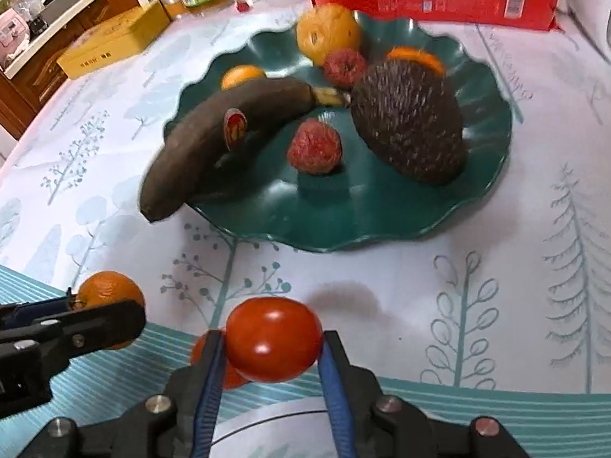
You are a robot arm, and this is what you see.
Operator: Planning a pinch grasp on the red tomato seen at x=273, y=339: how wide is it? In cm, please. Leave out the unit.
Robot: 3.5
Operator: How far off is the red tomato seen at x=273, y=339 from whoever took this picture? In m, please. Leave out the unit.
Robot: 0.111
